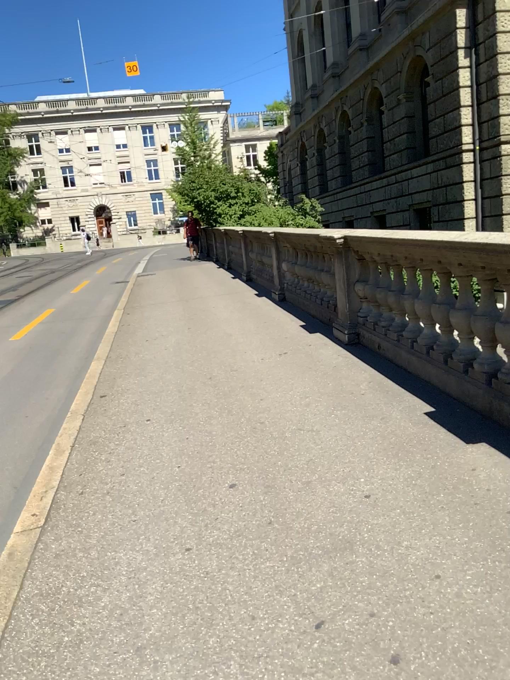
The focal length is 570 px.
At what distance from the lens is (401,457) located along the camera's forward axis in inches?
119

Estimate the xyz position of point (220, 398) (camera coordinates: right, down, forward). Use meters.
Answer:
(-0.28, 0.47, 4.41)

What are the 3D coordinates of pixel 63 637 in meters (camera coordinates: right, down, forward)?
(-0.69, 1.07, 2.02)

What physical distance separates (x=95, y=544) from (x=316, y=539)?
101 centimetres

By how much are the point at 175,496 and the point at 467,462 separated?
1.50m

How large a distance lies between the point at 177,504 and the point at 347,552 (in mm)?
954

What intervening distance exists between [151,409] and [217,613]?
2.44m

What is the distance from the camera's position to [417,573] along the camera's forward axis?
6.92 feet

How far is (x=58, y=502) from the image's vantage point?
3.03 m

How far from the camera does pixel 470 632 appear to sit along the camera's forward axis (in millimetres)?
1803

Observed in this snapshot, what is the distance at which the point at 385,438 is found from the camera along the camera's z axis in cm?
329

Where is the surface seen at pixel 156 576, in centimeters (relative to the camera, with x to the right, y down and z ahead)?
(-41, 97, 231)

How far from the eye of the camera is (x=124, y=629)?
203 centimetres

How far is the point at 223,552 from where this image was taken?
95.3 inches

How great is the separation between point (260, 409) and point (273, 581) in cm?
194

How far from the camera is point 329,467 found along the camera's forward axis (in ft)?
9.96

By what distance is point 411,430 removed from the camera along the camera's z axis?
11.0 ft
